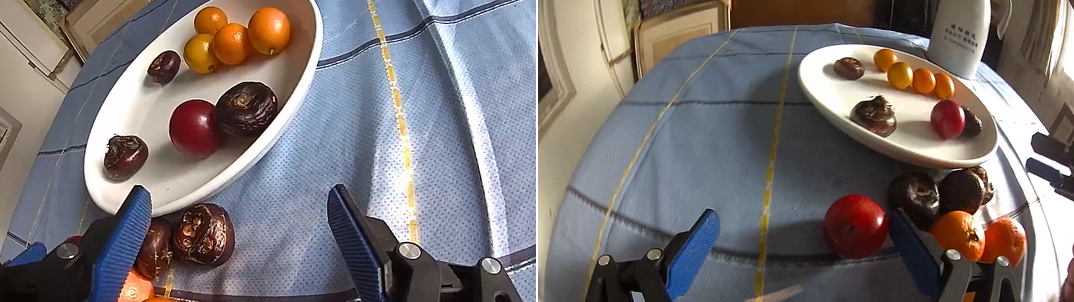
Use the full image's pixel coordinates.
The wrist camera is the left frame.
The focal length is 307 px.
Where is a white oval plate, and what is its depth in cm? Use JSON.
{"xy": [140, 115], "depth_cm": 33.3}
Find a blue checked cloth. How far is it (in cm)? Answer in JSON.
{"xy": [487, 70], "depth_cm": 14.0}
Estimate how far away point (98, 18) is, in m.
1.290
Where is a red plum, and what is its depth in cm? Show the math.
Location: (195, 129)
Edges: (185, 101), (203, 158)
Size in pixels = √((203 − 185)² + (158 − 101)²) = 60 px
Real size ≈ 4.1 cm
Distance = focal length × real size / size in pixels = 307 × 4.1 / 60 = 21.0 cm
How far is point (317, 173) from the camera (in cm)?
17.6
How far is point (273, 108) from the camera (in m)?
0.191
